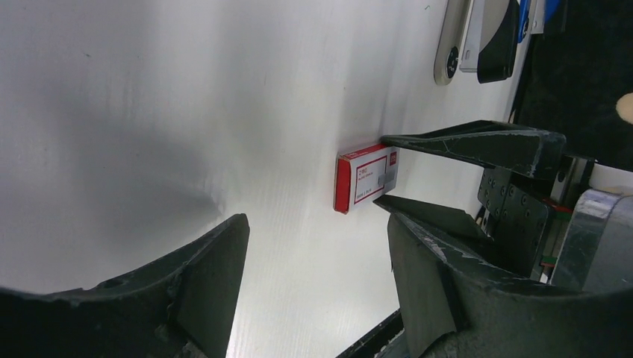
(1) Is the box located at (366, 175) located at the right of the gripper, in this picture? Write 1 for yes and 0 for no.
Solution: 1
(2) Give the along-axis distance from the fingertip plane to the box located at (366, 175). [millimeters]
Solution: 63 millimeters
